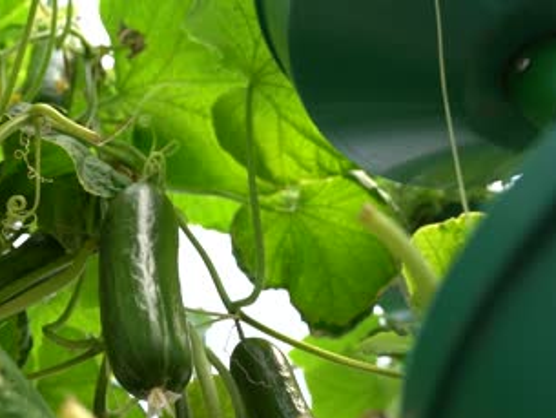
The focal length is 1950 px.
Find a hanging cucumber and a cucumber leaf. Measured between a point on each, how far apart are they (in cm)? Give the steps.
Hanging cucumber: at (143, 296), depth: about 117.9 cm
Cucumber leaf: at (318, 250), depth: about 156.7 cm
Offset in the image plane: about 14.5 cm
Depth offset = 156.7 - 117.9 = 38.8 cm
Distance = sqrt(offset in the image plane^2 + depth offset^2) = sqrt(14.5^2 + 38.8^2) = 41.4 cm
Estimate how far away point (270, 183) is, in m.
1.56
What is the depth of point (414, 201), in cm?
169.6
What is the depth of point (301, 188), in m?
1.55
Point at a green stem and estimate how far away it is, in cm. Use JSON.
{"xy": [254, 203], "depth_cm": 133.2}
